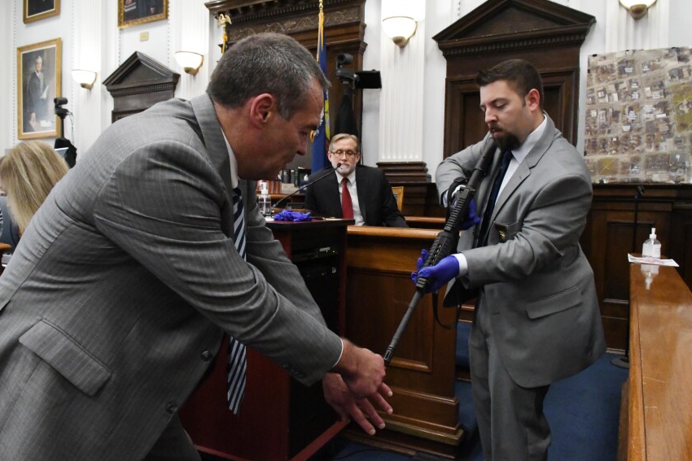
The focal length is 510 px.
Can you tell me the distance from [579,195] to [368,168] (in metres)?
2.17

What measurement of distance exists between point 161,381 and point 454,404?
1578 mm

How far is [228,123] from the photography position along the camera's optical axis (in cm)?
105

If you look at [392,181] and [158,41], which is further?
[158,41]

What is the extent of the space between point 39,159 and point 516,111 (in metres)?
1.98

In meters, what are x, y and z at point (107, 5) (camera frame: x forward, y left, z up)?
(7.61, 3.59, 3.39)

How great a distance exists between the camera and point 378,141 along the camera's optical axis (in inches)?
218

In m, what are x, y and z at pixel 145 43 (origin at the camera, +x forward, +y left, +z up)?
(7.25, 2.87, 2.68)

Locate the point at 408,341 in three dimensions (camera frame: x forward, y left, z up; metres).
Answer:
(2.38, -0.29, -0.52)

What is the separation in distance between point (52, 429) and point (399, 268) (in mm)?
1645

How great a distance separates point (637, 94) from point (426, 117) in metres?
1.94

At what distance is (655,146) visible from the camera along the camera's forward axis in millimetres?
4034

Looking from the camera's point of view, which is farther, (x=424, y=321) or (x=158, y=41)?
(x=158, y=41)

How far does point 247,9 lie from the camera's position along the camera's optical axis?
623 centimetres

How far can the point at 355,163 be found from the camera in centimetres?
360

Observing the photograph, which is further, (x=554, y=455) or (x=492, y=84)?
(x=554, y=455)

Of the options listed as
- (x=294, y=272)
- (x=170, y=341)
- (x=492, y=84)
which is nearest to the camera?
(x=170, y=341)

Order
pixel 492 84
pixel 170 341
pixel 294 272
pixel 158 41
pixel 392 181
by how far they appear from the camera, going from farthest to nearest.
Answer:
1. pixel 158 41
2. pixel 392 181
3. pixel 492 84
4. pixel 294 272
5. pixel 170 341

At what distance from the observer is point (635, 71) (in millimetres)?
4127

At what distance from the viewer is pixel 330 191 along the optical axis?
356 centimetres

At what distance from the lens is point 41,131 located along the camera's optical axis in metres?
8.20

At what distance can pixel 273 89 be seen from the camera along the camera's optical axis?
1020 mm

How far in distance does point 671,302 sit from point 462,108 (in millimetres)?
3507
